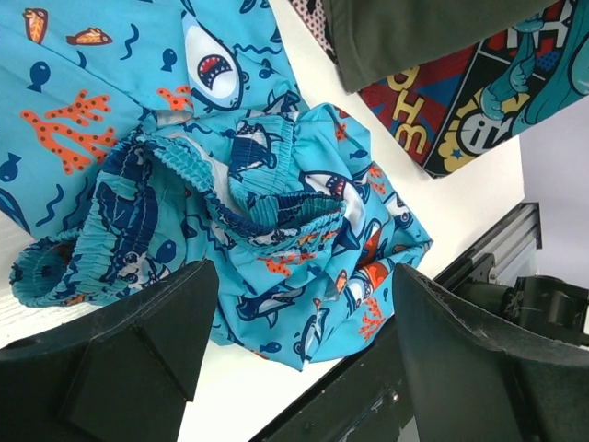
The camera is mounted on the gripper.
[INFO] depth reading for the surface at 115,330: 84 mm.
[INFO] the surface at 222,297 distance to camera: 254 mm.
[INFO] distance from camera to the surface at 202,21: 272 mm.
